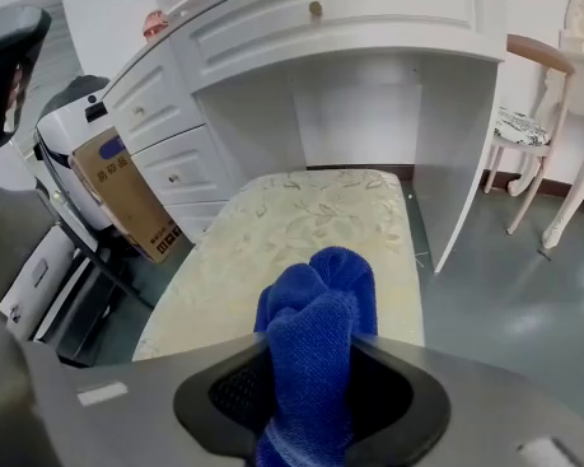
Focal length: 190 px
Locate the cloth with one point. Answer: (319,313)
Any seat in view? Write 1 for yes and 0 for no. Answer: 1
